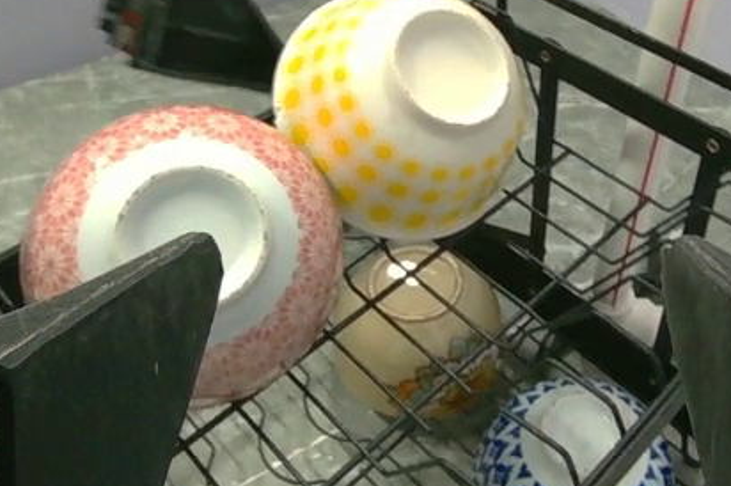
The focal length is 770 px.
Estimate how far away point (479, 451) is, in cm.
44.5
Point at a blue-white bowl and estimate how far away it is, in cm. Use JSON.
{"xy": [520, 463], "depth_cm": 40.8}
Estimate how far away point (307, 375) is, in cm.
51.7
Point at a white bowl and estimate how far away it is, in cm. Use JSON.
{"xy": [401, 100], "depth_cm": 30.3}
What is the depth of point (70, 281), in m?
0.24
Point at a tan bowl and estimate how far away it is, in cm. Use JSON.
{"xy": [448, 286], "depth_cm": 47.2}
